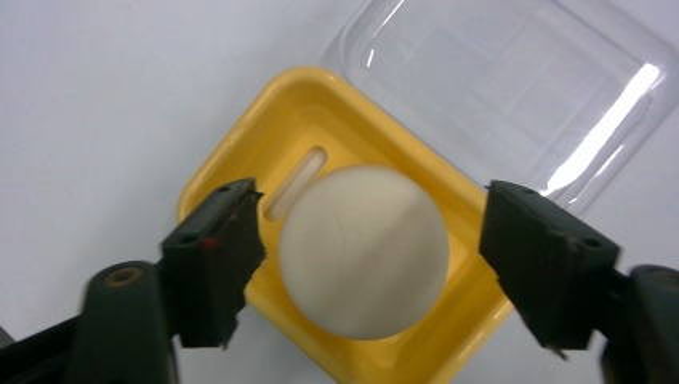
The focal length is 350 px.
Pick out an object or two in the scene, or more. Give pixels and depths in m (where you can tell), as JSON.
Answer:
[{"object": "clear lid", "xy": [514, 82]}, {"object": "white egg", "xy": [364, 250], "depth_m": 0.125}]

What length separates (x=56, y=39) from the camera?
189 mm

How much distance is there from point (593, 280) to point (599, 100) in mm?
133

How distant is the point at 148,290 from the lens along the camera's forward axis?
0.062 m

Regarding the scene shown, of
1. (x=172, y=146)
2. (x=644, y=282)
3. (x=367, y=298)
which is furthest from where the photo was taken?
(x=172, y=146)

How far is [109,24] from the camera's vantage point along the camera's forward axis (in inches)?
7.31

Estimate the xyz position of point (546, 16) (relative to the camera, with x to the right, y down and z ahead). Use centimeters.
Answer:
(9.9, -8.4, 16.4)

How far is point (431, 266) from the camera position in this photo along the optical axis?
4.94 inches

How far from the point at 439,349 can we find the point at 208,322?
102mm

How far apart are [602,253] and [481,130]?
0.110m

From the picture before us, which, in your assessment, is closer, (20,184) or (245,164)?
(245,164)

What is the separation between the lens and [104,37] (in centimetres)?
18.6

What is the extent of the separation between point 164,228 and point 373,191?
0.119 meters

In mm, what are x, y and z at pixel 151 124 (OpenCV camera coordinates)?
(-100, -36, 183)

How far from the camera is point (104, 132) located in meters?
0.185

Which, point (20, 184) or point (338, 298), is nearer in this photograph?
point (338, 298)

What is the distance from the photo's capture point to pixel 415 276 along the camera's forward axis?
0.408 feet

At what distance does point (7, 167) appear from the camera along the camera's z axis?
0.625ft
